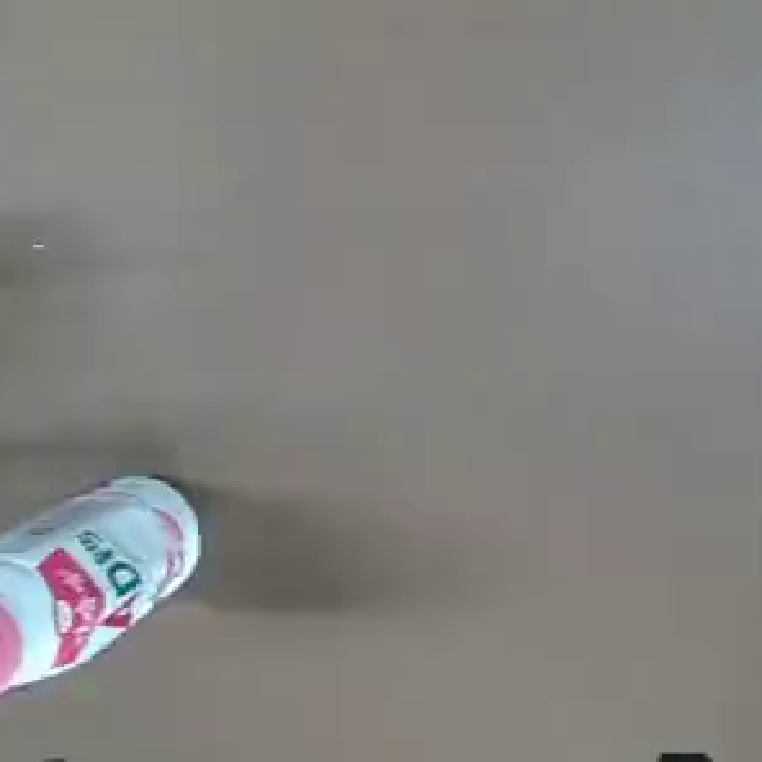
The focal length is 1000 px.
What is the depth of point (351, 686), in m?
0.54
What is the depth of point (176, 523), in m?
0.50
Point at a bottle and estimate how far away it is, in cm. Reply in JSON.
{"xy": [55, 590], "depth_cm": 38.0}
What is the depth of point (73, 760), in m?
0.55
